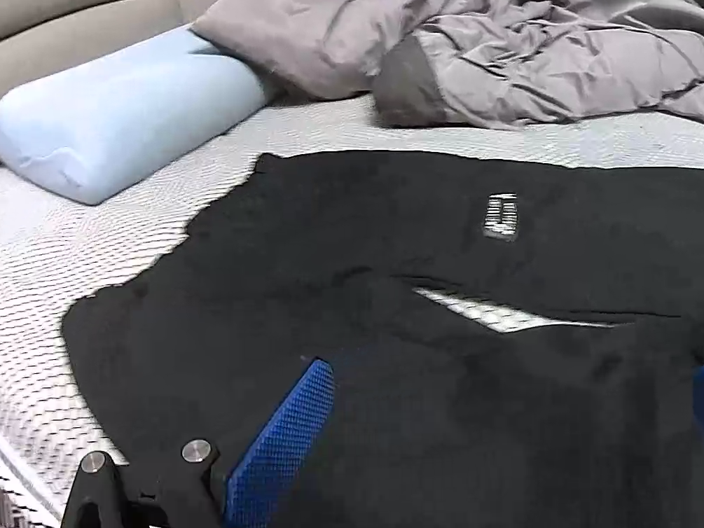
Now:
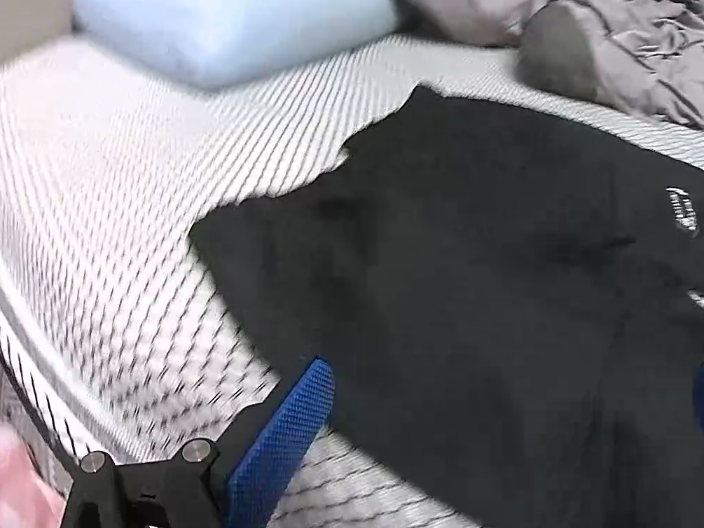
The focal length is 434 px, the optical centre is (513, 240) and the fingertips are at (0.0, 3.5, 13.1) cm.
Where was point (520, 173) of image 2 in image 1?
[349, 214]
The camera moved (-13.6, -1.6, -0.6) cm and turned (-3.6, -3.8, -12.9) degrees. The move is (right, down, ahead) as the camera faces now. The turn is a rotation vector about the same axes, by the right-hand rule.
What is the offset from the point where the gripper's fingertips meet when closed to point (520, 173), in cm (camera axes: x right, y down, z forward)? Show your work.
Same point in image 1: (349, 214)
Lens distortion: too large to triangulate
Depth ≈ 36.1 cm
Right of the camera = (x - centre x) · depth / focal length = (520 - 513) · 36.1 / 434 = 0.6 cm
Down from the camera = (y - centre y) · depth / focal length = (173 - 240) · 36.1 / 434 = -5.6 cm
From the fingertips = (right, down, depth) - fingertips = (0.6, -5.6, 36.1) - (0.0, 3.5, 13.1) = (0.6, -9.1, 23.0) cm
Between the fingers? no
